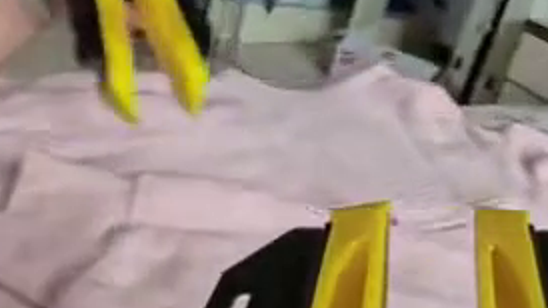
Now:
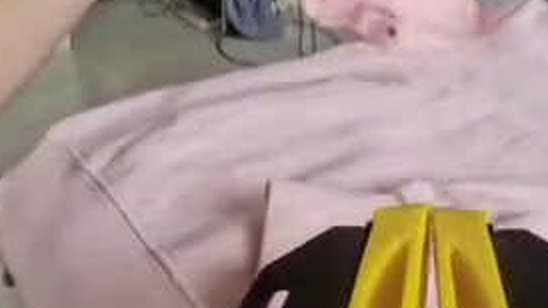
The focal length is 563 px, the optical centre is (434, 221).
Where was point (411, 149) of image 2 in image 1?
[172, 163]
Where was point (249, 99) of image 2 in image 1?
[63, 98]
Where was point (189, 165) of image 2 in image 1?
out of view
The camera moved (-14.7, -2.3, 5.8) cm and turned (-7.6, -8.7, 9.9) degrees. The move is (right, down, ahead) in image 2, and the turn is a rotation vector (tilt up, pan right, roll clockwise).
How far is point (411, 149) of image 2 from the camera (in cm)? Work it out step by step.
In image 1: (172, 163)
Lens distortion: too large to triangulate
Estimated depth ≈ 41.3 cm
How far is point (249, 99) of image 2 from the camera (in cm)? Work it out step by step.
In image 1: (63, 98)
Lens distortion: too large to triangulate
Estimated depth ≈ 42.9 cm
